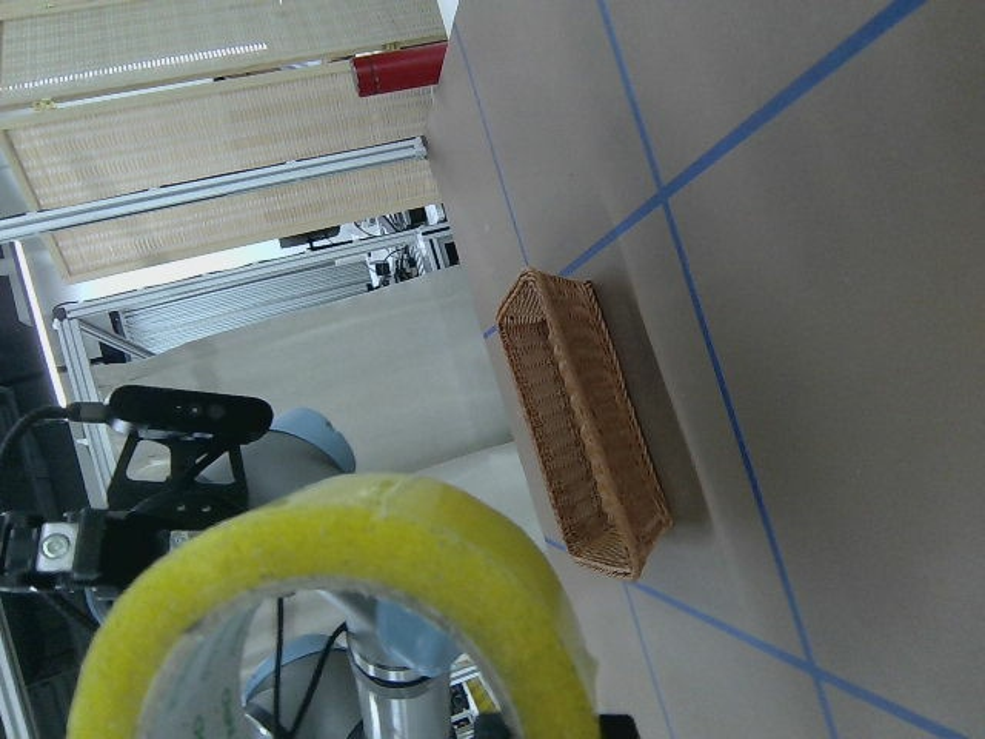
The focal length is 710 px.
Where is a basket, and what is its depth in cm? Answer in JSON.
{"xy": [565, 365], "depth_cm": 70.7}
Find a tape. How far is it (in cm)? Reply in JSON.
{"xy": [416, 542], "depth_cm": 11.6}
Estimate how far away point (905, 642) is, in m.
0.441
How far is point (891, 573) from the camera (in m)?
0.437
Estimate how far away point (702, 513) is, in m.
0.663
